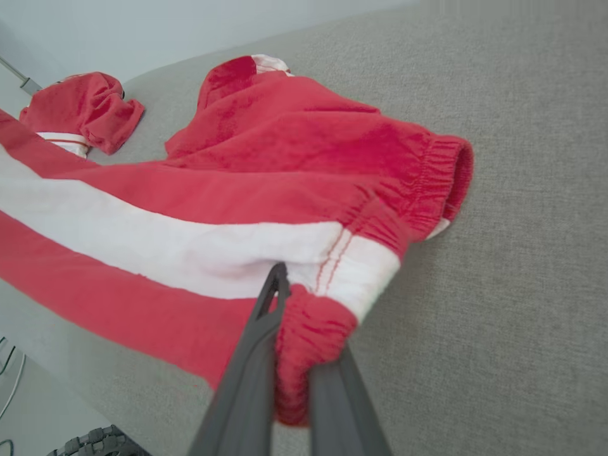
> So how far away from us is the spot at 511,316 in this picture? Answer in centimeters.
Approximately 14.9 centimeters.
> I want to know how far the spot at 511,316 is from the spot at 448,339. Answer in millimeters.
~31 millimeters
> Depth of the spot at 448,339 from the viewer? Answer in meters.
Roughly 0.155 meters.
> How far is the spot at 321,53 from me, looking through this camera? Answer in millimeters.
That's 311 millimeters.
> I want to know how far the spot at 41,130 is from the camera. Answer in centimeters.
It's 41.5 centimeters away.
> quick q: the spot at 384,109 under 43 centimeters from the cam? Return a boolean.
true
